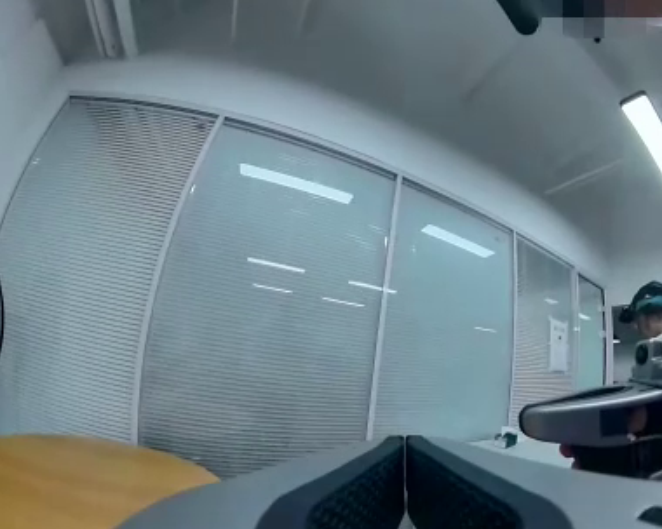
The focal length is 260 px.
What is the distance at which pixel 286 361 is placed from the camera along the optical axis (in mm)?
1165

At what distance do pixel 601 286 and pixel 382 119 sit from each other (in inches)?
124.02

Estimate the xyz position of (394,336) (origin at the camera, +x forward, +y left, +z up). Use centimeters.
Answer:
(130.8, -32.4, -37.6)

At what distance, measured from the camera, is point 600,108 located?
1469 mm

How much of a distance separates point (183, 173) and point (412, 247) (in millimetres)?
1265

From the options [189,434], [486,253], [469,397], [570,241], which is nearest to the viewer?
[189,434]

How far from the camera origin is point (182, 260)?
1187mm

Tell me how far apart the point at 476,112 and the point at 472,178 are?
2.734ft

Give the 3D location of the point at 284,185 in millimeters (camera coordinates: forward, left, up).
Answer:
(1414, 245, 412)

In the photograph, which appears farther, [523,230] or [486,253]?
[523,230]

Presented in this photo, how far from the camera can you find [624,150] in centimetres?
160.4

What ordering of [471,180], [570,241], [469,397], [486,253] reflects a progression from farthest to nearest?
[570,241] → [471,180] → [486,253] → [469,397]

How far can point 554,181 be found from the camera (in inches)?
87.76

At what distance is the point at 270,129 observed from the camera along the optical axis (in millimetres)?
1476

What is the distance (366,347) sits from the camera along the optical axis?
4.140 ft

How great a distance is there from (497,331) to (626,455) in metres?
1.712

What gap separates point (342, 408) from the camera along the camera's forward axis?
3.760 ft

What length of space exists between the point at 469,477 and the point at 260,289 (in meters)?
1.236

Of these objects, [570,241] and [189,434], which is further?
[570,241]

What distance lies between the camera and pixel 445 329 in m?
1.388

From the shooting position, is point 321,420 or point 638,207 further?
point 638,207

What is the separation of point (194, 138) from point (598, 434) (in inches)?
68.47

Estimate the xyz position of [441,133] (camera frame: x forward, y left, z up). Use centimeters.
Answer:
(188.5, -80.3, 106.7)
